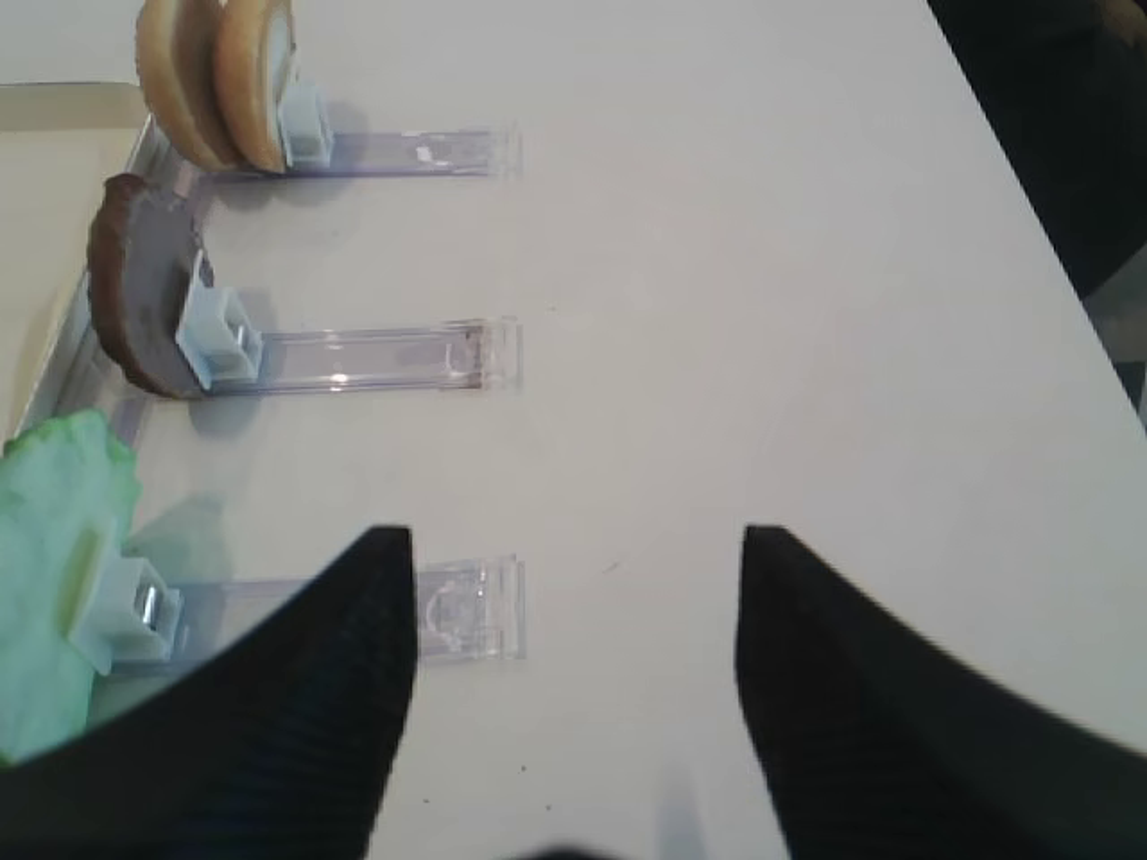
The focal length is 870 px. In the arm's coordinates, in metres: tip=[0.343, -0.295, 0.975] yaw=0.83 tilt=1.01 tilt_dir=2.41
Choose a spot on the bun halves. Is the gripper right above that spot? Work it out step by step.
Bun halves: at (221, 77)
Going straight down, the gripper lands at: (583, 850)
Error right in the image ≈ -0.168 m
Error up in the image ≈ 0.319 m
Image right, in the arm's axes = (cos(yaw), sin(yaw)) = (cos(0.83), sin(0.83)) = (0.675, 0.738)
Image up, in the arm's axes = (-sin(yaw), cos(yaw)) = (-0.738, 0.675)
Move = error right × image right + error up × image up = -0.168 × (0.675, 0.738) + 0.319 × (-0.738, 0.675) = (-0.349, 0.091) m
New position = tip + move = (0.343, -0.295) + (-0.349, 0.091) = (-0.006, -0.204) m
Length of the move = √((-0.349)² + 0.091²) = 0.361 m
Lined up (within 0.02 m)? 0.361 ≥ 0.02, so no
